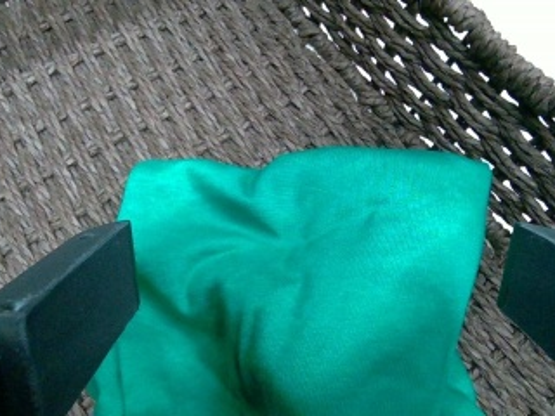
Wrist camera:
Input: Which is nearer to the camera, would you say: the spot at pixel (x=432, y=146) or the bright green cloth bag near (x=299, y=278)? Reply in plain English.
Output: Between the bright green cloth bag near (x=299, y=278) and the spot at pixel (x=432, y=146), the nearer to the camera turns out to be the bright green cloth bag near (x=299, y=278).
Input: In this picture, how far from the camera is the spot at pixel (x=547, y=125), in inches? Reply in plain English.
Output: Relative to the camera, the spot at pixel (x=547, y=125) sits at a depth of 5.1 in.
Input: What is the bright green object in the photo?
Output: a piece of cloth
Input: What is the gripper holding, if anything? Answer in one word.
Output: nothing
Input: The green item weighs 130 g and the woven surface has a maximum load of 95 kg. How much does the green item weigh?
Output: 130 g
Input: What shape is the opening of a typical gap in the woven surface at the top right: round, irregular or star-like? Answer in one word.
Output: irregular
